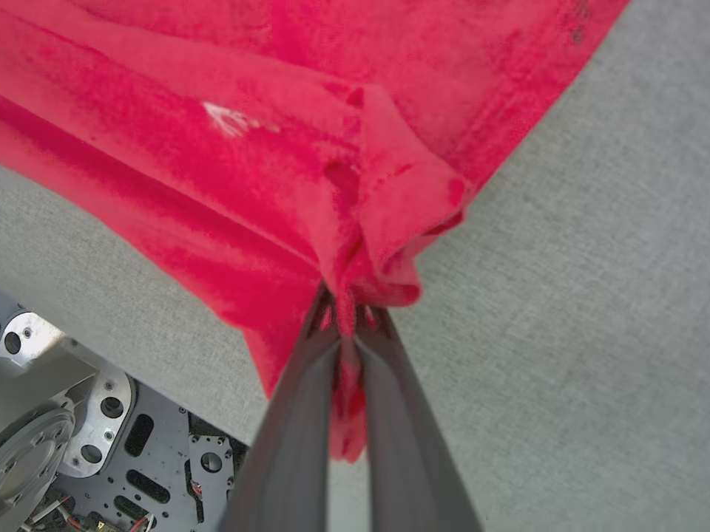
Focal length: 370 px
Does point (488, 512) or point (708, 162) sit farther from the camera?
Point (488, 512)

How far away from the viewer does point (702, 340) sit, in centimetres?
14.3 cm

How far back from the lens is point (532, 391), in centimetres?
15.2 cm

